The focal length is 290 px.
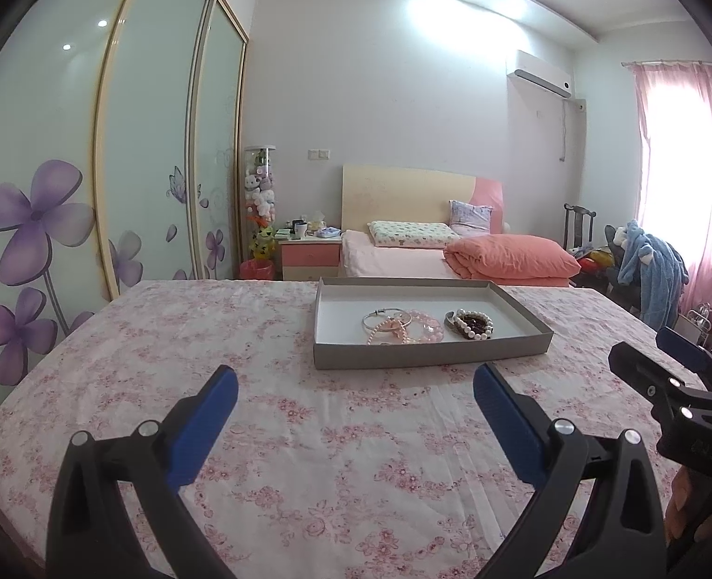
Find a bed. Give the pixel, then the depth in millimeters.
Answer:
(404, 260), 1748 millimeters

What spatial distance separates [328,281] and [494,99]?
2784 millimetres

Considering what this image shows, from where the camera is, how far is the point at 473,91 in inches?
80.61

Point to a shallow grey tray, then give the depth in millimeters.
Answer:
(432, 357), 319 millimeters

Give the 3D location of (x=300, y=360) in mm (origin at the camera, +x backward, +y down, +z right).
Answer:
(-330, 84, -66)

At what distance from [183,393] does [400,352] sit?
24.3 cm

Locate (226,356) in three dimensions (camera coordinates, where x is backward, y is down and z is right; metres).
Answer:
(-0.323, 0.083, -0.160)

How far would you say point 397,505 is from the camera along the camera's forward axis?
16.4 centimetres

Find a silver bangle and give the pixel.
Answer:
[380, 318]

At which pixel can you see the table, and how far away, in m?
(180, 338), 0.346 m

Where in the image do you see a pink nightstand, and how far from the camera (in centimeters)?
(310,260), 214.1 centimeters

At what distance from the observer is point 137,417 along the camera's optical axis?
0.203 m

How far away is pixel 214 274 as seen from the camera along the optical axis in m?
1.800

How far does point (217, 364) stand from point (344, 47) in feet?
8.729

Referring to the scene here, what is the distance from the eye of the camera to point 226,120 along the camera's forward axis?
1728mm

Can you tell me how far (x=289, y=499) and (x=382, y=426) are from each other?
0.108 m

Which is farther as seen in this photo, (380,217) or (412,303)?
(380,217)

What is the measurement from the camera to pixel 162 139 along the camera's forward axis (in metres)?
0.996

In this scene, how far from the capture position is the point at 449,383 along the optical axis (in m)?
0.298

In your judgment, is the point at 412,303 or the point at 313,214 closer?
the point at 412,303

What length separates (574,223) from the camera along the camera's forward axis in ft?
7.058

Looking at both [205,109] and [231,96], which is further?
[231,96]
